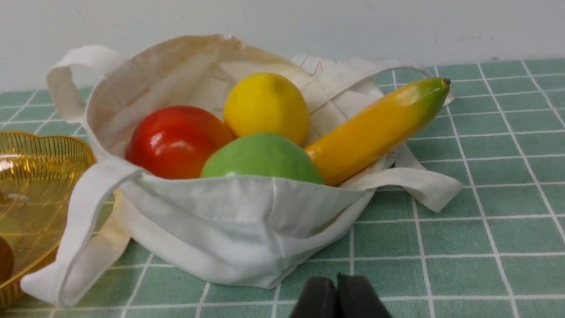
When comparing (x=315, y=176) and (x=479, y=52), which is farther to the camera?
(x=479, y=52)

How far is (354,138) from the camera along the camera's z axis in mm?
375

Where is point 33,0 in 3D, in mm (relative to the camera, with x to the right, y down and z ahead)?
(-280, -179, 619)

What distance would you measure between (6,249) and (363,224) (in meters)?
0.235

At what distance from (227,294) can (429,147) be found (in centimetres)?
22.4

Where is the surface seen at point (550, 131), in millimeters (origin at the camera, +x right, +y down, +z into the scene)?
(234, -24, 455)

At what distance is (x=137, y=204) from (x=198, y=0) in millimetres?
354

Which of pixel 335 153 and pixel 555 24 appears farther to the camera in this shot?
pixel 555 24

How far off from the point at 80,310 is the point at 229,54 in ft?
0.756

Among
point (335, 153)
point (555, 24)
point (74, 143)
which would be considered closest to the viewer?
point (335, 153)

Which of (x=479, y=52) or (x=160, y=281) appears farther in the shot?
(x=479, y=52)

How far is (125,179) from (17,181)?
0.242m

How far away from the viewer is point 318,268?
0.342 m

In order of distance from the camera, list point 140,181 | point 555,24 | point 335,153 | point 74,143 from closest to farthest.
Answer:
1. point 140,181
2. point 335,153
3. point 74,143
4. point 555,24

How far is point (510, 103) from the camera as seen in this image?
50.5cm

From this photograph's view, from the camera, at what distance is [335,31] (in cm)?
61.1

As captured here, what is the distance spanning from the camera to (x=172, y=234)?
32.4cm

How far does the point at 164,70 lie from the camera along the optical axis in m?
0.422

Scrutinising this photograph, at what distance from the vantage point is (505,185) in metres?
0.396

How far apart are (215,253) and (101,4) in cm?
41.1

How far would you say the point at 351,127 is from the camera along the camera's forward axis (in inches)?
14.87

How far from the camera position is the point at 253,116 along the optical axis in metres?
0.386

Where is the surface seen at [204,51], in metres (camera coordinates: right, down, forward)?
(-0.064, -0.088, 0.441)
